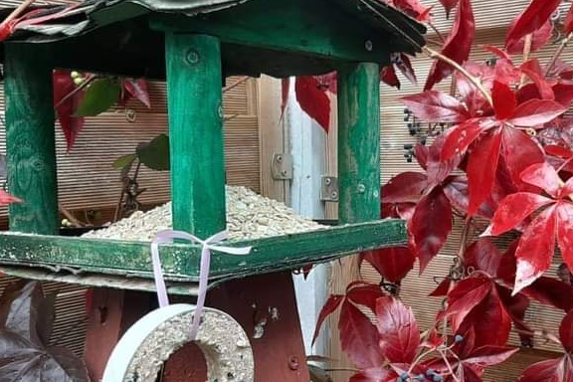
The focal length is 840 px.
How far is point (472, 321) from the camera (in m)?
0.853
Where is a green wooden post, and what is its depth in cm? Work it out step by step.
Position in the image: (196, 132)
Edge pixels: (190, 34), (201, 236)
Apparent size = √((201 − 190)² + (236 − 34)²) = 202 px
Physical size ≈ 14.4 cm
Depth = focal length × physical size / apparent size = 840 × 14.4 / 202 = 59.9 cm
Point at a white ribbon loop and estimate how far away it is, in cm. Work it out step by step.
Position in the image: (202, 267)
Edge pixels: (162, 306), (226, 229)
Apparent size = √((226 − 162)² + (306 − 229)²) = 100 px
Physical size ≈ 6.8 cm
Depth = focal length × physical size / apparent size = 840 × 6.8 / 100 = 57.1 cm
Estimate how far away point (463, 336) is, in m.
0.844
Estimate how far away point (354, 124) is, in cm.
74.6
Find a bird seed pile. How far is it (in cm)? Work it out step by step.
Position in the image: (240, 220)
Edge pixels: (83, 235), (323, 226)
Apparent size = √((323 − 83)² + (235 − 226)²) = 240 px
Physical size ≈ 20.5 cm
Depth = focal length × physical size / apparent size = 840 × 20.5 / 240 = 71.8 cm
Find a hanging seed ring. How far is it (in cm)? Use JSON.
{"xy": [145, 376], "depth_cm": 56.2}
